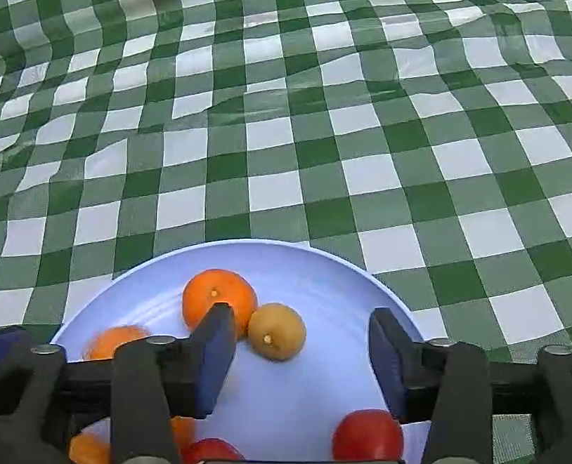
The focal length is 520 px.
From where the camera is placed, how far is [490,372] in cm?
9.2

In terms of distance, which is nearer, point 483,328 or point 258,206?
point 483,328

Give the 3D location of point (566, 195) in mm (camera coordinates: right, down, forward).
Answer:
(173, -20, 292)

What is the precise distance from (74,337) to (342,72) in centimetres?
27.5

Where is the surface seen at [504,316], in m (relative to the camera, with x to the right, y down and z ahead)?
(0.111, 0.045, 0.251)

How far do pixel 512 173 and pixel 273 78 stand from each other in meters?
0.199

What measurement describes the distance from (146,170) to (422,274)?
20.0cm

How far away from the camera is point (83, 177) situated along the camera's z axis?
0.362 meters

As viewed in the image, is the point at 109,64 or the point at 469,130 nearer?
the point at 469,130

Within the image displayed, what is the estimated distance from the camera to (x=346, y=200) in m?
0.313

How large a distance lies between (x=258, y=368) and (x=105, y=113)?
27.1 centimetres

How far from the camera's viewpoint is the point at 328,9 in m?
0.462

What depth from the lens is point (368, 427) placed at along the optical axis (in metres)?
0.199

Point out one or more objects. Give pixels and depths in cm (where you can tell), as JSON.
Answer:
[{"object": "tomato", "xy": [367, 435], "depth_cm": 19.6}, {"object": "green-and-white checked cloth", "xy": [378, 41], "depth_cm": 41.1}, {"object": "orange", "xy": [220, 297]}, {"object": "plate", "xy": [343, 279], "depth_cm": 25.5}, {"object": "brownish fruit", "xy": [277, 332], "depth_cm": 23.8}]

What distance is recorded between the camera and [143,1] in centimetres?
47.2

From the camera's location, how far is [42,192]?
14.12 inches

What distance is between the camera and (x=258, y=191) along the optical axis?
327mm

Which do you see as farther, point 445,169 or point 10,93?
point 10,93
